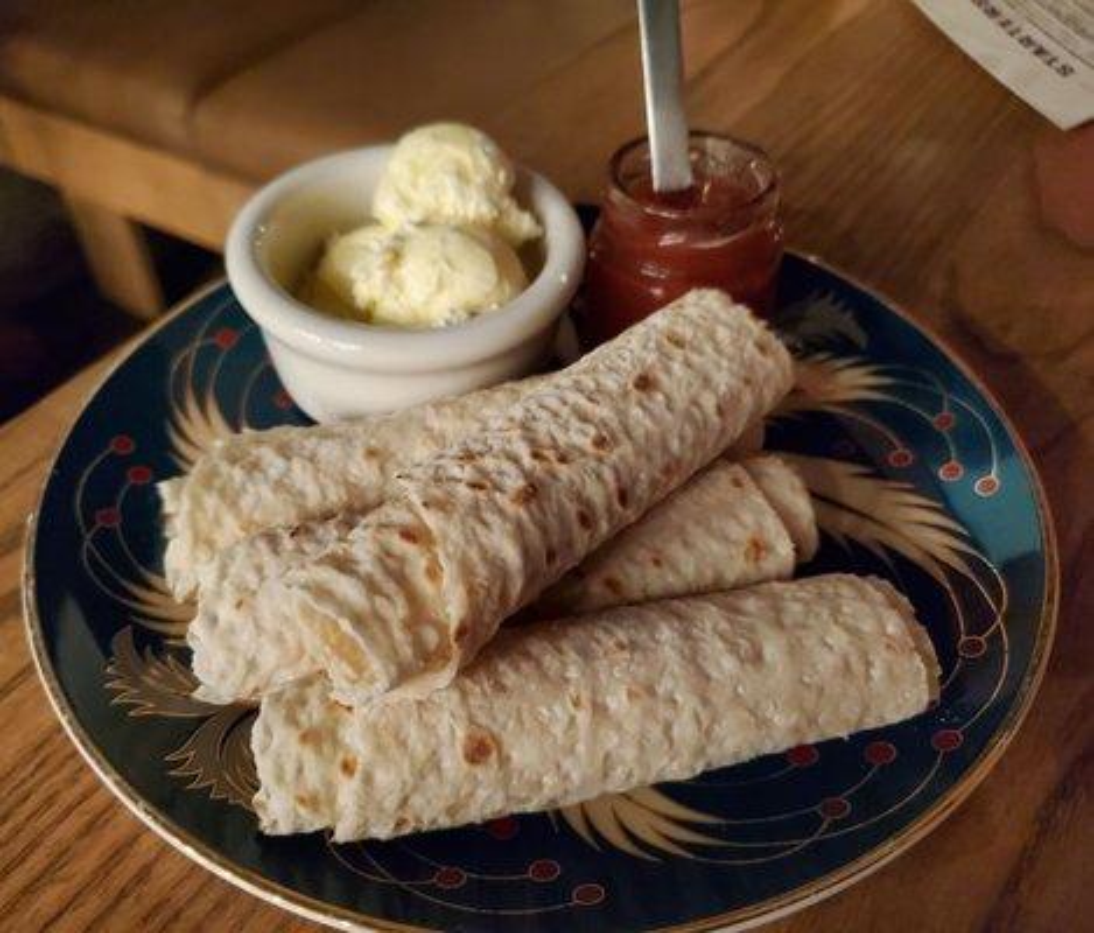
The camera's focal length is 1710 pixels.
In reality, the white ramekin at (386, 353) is 78 millimeters wide.
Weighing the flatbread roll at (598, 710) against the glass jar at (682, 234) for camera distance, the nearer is the flatbread roll.
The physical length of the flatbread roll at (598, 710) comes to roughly 138 millimeters.
